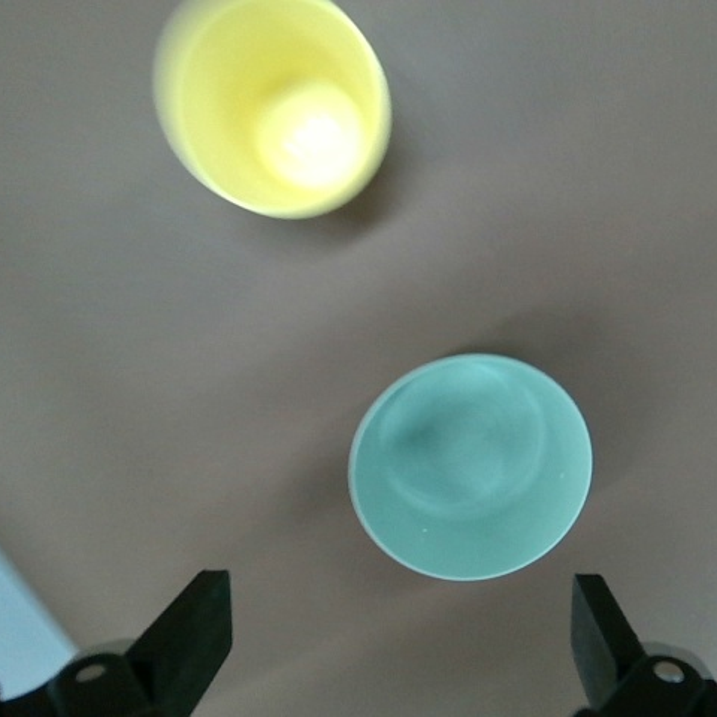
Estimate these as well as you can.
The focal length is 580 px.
What sign is the bowl near column 469, row 465's horizontal offset from centre if rightward counts as positive, positive or negative? Format: JSON
=> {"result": "positive"}
From the wrist camera's view, if the gripper slides right, is it moving toward or away from the cup? Format: JSON
=> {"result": "away from"}
